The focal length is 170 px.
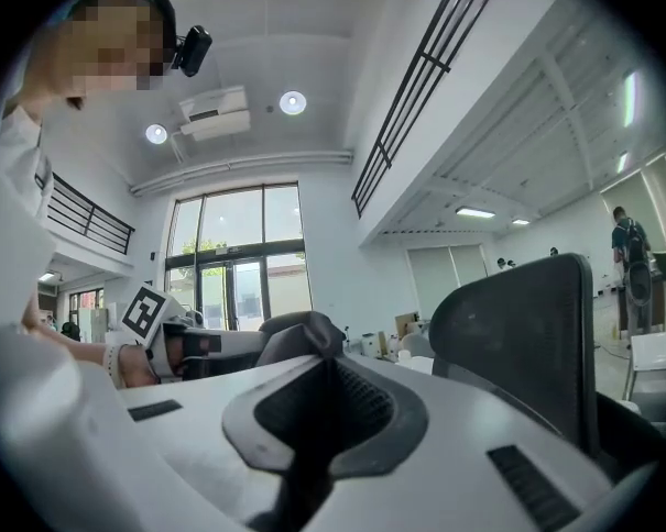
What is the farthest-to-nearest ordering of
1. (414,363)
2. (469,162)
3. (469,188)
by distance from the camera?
1. (469,188)
2. (469,162)
3. (414,363)

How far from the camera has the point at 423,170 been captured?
1479 millimetres

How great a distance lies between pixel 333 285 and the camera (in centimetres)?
333.5

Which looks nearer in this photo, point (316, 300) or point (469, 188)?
point (469, 188)

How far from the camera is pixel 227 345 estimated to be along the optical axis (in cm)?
16.5

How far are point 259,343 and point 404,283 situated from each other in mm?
3789

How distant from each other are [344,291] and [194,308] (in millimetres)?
3313

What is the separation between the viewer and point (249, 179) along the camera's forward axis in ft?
11.938

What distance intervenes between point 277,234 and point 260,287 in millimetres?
1238

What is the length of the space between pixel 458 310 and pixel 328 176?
443.1cm

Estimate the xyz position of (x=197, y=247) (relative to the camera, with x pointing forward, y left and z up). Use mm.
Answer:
(3276, 3175, 445)

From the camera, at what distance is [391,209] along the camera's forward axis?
2203 millimetres

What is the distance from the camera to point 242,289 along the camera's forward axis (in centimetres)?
329.3

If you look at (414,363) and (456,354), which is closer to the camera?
(456,354)

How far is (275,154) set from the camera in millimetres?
3402

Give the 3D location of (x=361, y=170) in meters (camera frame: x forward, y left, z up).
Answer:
(3.402, -0.633, 2.127)

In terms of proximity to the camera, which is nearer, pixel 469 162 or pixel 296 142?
pixel 469 162

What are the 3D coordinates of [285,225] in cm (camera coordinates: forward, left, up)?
(371.8, 109.3, 93.1)

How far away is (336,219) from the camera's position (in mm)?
3695

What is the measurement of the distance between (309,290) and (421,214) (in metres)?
2.711

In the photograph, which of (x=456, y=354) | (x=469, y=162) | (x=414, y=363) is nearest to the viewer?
(x=456, y=354)

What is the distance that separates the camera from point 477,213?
2.287 metres

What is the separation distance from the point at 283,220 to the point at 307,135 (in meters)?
2.288
